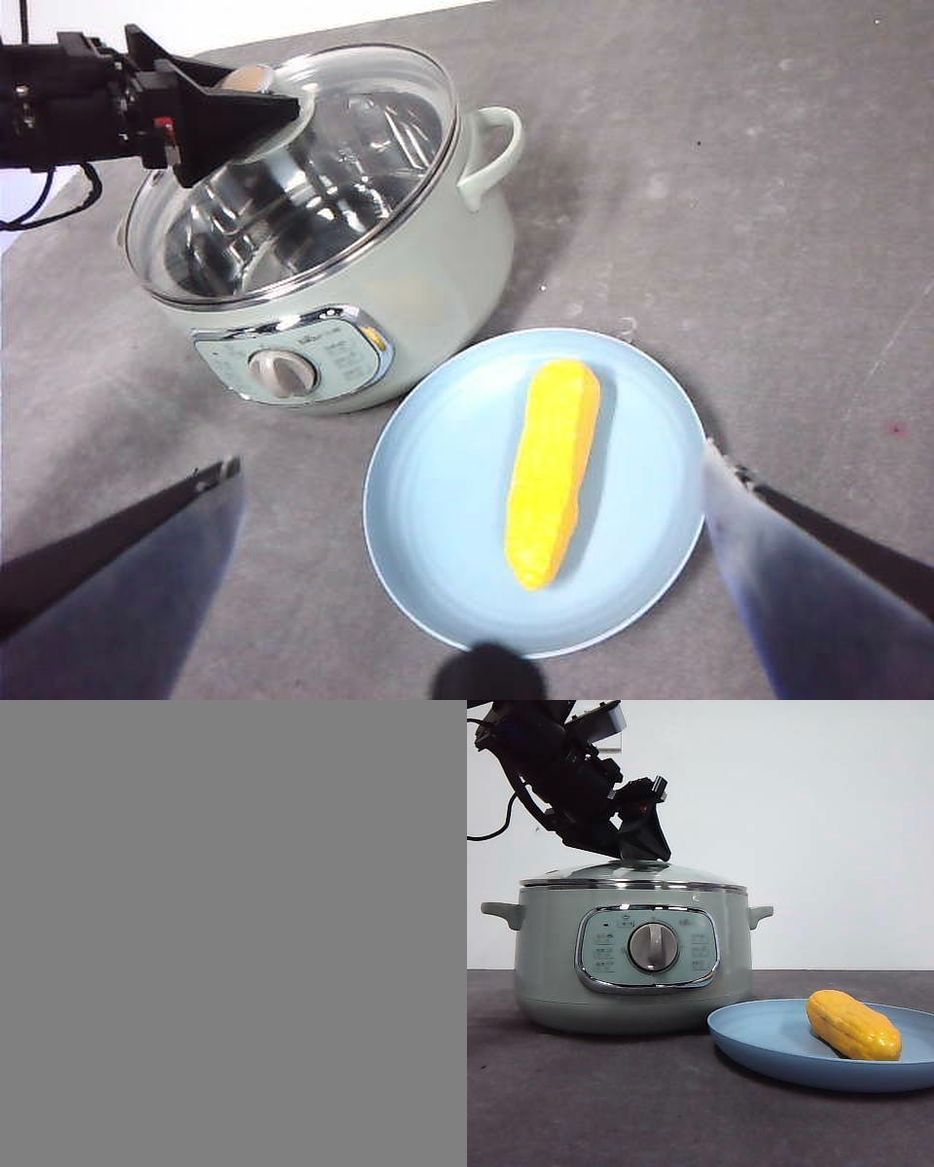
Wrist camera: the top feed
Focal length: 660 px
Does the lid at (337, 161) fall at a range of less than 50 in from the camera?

yes

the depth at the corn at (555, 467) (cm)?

Roughly 35.4 cm from the viewpoint.

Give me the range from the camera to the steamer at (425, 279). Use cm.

39.6 cm, roughly.

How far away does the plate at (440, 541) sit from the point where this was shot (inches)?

Maybe 15.1 in.

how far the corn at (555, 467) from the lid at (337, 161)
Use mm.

Roughly 323 mm.

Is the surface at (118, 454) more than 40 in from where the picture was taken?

no

